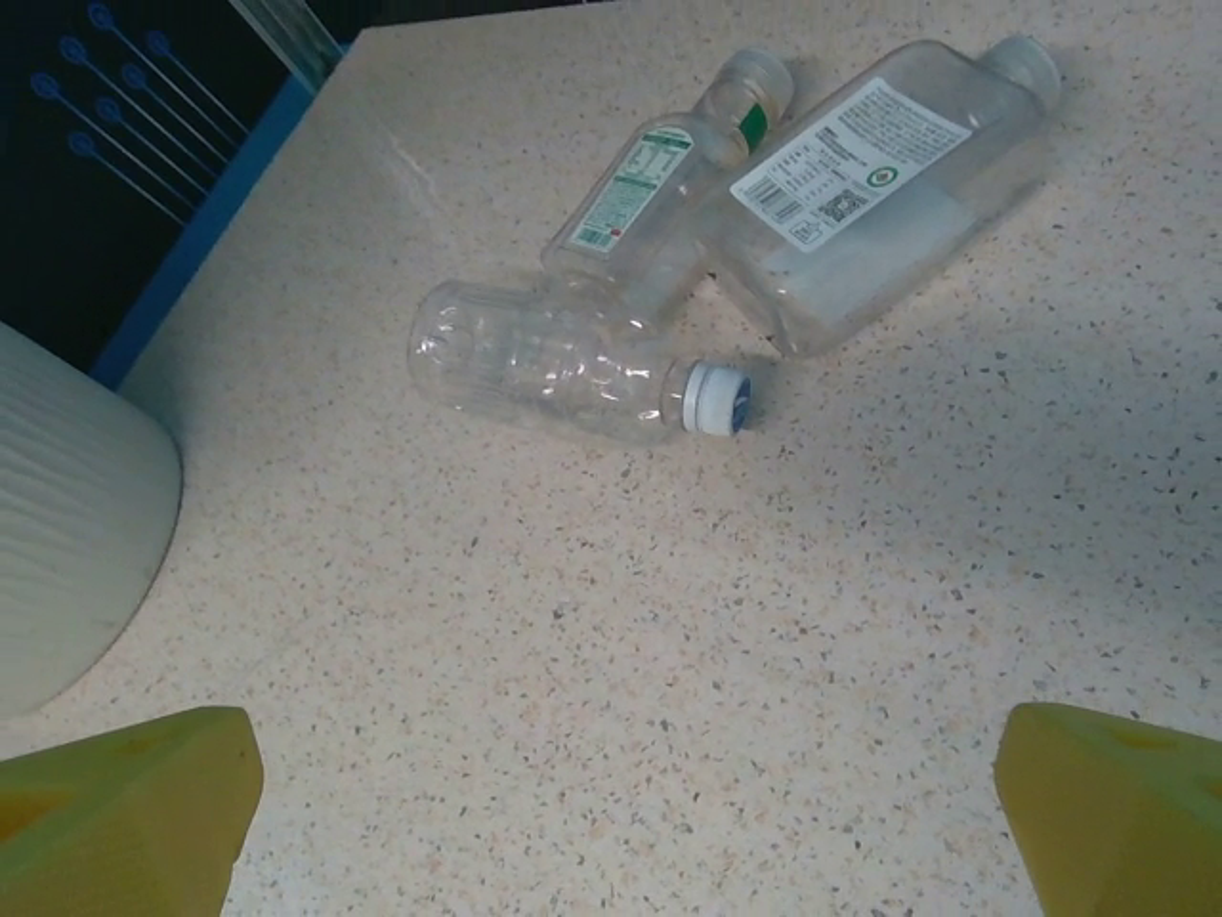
Tapping the plastic bottle @ [613, 256] on its right side as the camera sees it: will that move the plastic bottle @ [613, 256] away from the white label @ [875, 142]?
Answer: yes
If a horizontal line swept up the image from its bottom edge, which would it touch first, the blue-white cap @ [718, 390] or the white label @ [875, 142]?
Answer: the blue-white cap
If your gaze crosses the photo side to side and lands on the plastic bottle @ [613, 256] later than the white label @ [875, 142], which edge is it heading toward, left or right?
Answer: left
